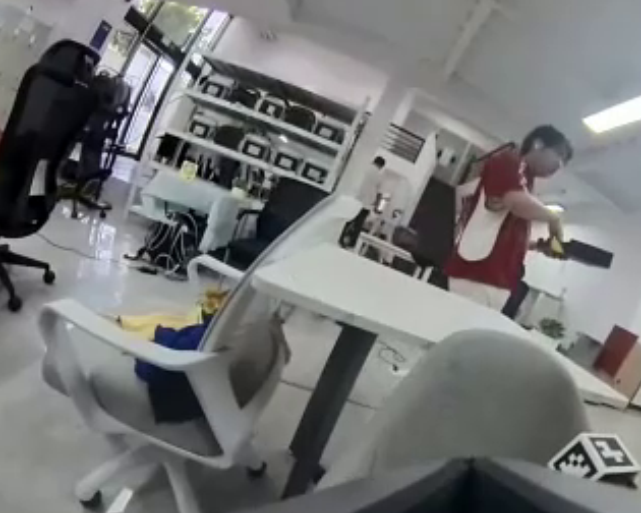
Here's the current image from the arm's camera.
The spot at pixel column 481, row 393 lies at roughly 0.3 m from the camera.
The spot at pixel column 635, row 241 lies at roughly 2.6 m from the camera.
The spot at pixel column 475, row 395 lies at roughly 0.3 m from the camera.
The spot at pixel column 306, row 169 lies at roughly 3.3 m from the camera.
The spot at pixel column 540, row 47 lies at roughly 2.0 m from the camera.
